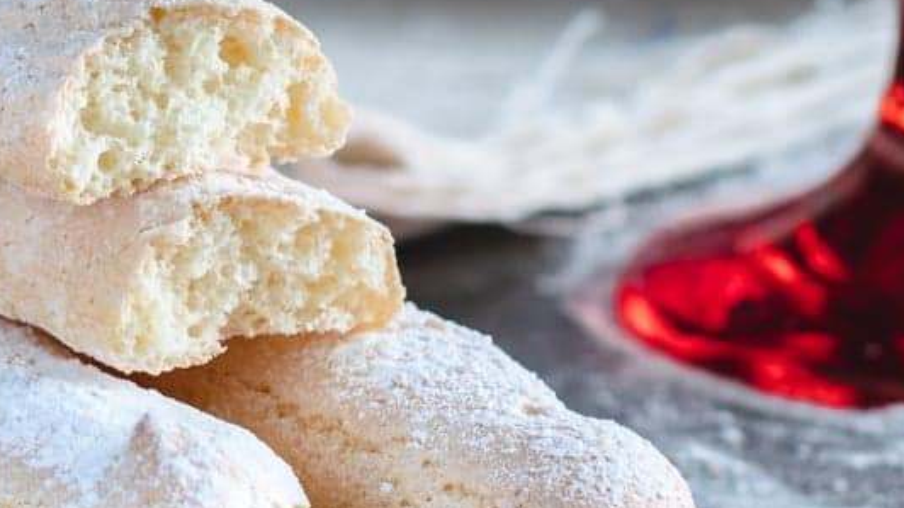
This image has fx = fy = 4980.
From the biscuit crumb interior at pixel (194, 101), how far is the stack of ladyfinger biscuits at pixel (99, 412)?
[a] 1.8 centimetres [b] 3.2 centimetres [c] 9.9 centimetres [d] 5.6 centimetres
b

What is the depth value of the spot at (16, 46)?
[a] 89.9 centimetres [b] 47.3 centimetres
b

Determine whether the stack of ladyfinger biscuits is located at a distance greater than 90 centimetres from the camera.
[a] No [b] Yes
a

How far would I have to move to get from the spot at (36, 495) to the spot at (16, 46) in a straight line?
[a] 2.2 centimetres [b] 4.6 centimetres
b

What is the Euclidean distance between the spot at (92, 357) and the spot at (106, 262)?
1.4 centimetres.

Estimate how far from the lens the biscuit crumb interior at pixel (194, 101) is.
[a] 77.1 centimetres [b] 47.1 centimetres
b

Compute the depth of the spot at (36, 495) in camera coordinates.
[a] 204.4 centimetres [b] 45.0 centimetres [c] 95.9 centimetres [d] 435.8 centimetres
b

